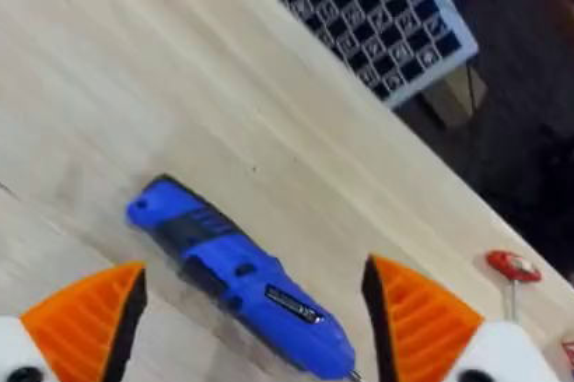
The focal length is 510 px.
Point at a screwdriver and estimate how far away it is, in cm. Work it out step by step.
Position in the image: (241, 277)
Opposite edges: (229, 313), (276, 257)
Size in the image = sqrt((276 - 229)**2 + (313 - 257)**2) = 73 px
True size ~ 5.3 cm
Distance from the camera = focal length * true size / size in the image = 510 * 5.3 / 73 = 37.0 cm
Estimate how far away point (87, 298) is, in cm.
15.8
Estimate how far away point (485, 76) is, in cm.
217.8
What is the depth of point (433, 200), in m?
0.53
